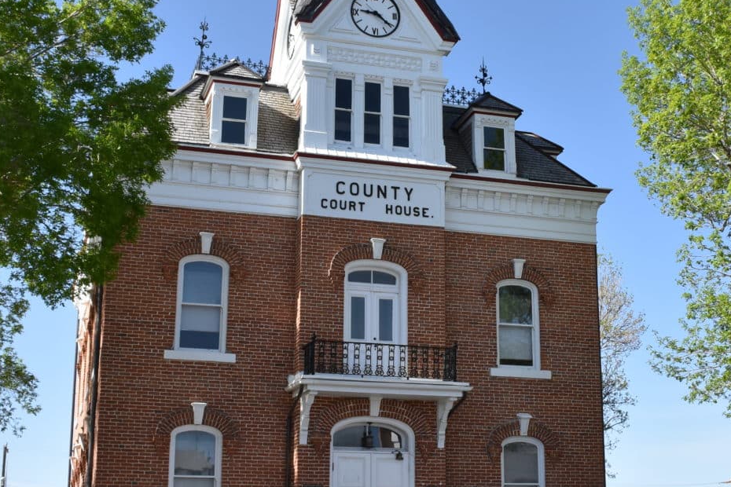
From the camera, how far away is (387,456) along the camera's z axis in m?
20.8

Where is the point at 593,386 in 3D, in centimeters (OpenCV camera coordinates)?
(470, 295, 2239)

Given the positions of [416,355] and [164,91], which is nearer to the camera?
[164,91]

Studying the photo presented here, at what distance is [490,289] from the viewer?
22.3 meters

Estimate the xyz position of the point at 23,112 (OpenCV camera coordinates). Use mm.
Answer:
(-4466, -1721, 14866)

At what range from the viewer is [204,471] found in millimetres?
20276

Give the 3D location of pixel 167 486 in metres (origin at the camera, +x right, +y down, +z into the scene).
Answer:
(-3.48, 4.32, 19.92)

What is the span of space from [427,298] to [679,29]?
24.1 feet

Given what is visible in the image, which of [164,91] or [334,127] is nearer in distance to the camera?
[164,91]

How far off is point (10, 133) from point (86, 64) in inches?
91.3

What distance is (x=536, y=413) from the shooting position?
71.8ft

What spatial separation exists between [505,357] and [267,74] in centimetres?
905

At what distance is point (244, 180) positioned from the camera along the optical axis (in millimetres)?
21360

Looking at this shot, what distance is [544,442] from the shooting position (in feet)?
71.5

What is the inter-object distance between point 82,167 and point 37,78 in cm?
172

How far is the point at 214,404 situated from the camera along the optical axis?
20.3 m

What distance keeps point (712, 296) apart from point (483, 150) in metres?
5.73

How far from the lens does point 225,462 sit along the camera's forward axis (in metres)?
20.3

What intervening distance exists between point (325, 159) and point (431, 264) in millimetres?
2919

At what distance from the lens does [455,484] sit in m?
21.1
